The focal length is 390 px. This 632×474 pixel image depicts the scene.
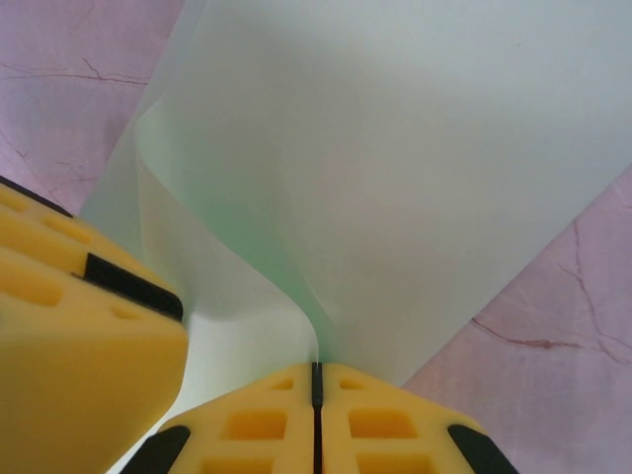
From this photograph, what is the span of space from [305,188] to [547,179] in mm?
49

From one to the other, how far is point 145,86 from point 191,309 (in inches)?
2.36

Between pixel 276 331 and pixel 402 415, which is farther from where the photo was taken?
pixel 276 331

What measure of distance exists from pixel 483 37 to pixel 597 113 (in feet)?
0.082

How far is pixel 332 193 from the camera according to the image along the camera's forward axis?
88 millimetres

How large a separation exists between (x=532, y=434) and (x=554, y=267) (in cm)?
3.8

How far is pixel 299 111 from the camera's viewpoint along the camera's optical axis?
3.43 inches

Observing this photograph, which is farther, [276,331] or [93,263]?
[276,331]

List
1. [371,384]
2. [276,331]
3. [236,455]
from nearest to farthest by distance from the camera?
[236,455] < [371,384] < [276,331]

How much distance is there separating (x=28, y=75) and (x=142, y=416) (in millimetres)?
107

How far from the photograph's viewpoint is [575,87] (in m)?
0.070

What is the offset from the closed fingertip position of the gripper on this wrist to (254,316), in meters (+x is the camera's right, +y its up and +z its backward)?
(-0.016, 0.015, -0.006)

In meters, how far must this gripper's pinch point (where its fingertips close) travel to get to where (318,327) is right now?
0.014

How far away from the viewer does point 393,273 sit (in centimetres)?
8.6

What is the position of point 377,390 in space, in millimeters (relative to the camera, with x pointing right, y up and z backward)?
(13, -29, -74)

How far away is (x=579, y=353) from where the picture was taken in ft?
0.253

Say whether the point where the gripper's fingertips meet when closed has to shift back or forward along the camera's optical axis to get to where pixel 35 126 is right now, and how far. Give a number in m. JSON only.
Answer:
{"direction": "forward", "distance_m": 0.023}

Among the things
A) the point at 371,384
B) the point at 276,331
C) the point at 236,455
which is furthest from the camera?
the point at 276,331

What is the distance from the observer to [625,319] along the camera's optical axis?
0.241ft

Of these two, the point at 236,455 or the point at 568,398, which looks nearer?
the point at 236,455

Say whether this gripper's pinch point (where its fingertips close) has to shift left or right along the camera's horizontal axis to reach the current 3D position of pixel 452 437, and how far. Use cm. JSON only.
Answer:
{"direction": "right", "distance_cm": 2.0}

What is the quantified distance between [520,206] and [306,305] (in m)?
0.052

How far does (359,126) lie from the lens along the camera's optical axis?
0.083 m

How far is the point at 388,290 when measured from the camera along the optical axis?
0.287ft

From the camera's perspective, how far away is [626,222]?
0.071 metres

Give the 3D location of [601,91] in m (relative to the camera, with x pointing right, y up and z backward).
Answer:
(0.052, 0.026, -0.068)

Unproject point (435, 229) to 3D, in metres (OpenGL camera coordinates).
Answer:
(0.026, 0.002, -0.082)
